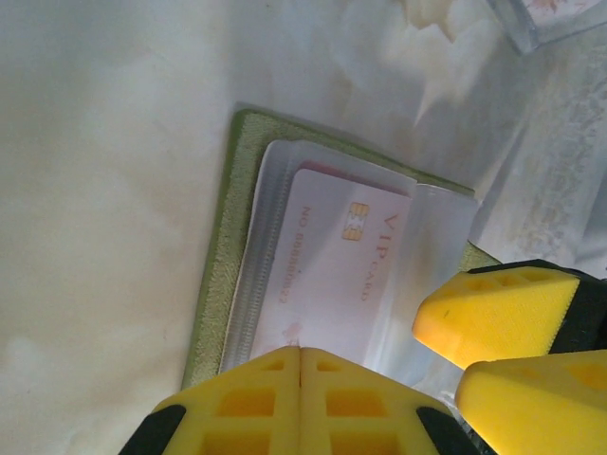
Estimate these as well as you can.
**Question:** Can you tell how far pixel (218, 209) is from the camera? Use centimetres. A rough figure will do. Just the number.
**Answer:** 9

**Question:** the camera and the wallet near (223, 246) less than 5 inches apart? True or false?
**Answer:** True.

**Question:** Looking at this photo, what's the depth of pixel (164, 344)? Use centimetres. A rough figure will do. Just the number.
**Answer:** 9

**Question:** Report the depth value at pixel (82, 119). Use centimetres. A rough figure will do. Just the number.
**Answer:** 7

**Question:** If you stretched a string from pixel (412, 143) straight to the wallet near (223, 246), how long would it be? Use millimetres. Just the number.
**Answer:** 91

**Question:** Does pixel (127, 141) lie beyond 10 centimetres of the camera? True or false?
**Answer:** False.

